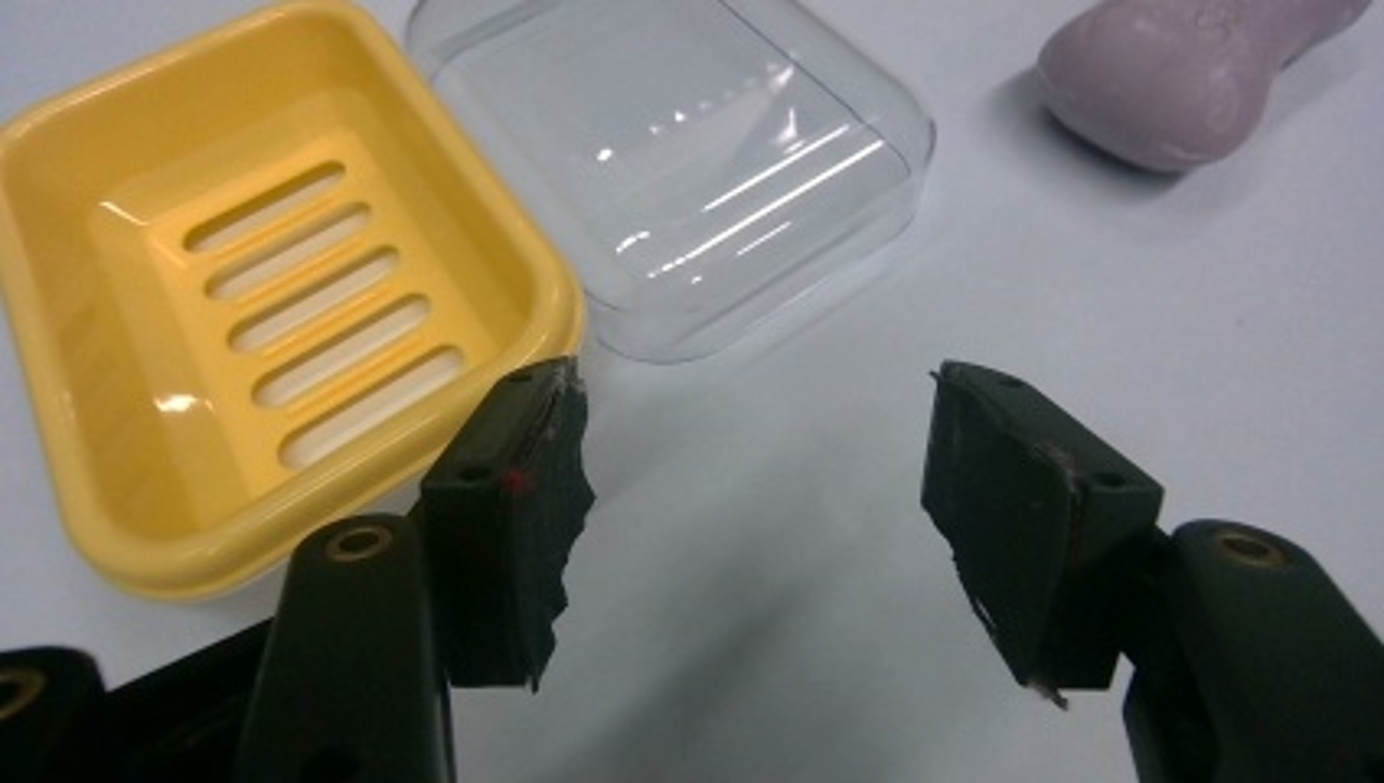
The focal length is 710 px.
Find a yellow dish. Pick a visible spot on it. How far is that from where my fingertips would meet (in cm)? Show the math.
Where the fingertips would meet: at (752, 439), depth ~ 11.4 cm
Yellow dish: at (285, 278), depth ~ 17.0 cm
Ahead = object depth - fingertip depth = 17.0 - 11.4 = 5.6 cm
Right of the fingertips ~ -10.8 cm
Down from the fingertips ~ -3.5 cm
Straight-line distance = sqrt(ahead**2 + right**2 + down**2) = sqrt(5.6**2 + (-10.8)**2 + (-3.5)**2) = 12.7 cm
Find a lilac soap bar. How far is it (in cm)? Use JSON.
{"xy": [1160, 70], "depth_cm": 15.8}
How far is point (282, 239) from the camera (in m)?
0.17
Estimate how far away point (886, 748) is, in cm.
12.6
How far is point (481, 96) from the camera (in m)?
0.20
